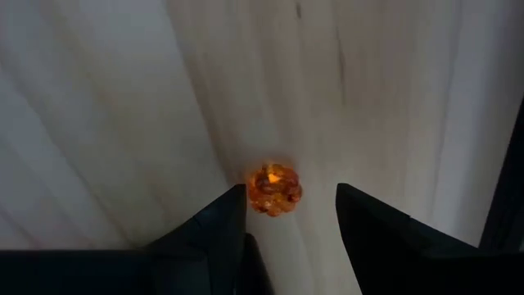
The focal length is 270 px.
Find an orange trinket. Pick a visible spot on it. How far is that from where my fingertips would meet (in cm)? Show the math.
Where the fingertips would meet: pixel (288, 194), depth ≈ 10.9 cm
Orange trinket: pixel (274, 190), depth ≈ 11.3 cm
Forward = object depth − fingertip depth = 11.3 − 10.9 = 0.4 cm
Right of the fingertips ≈ -0.5 cm
Down from the fingertips ≈ -0.1 cm
Straight-line distance = √(forward² + right² + down²) = √(0.4² + (-0.5)² + (-0.1)²) = 0.6 cm
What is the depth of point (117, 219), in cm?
12.2
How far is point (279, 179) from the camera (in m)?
0.113
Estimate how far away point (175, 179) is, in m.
0.115
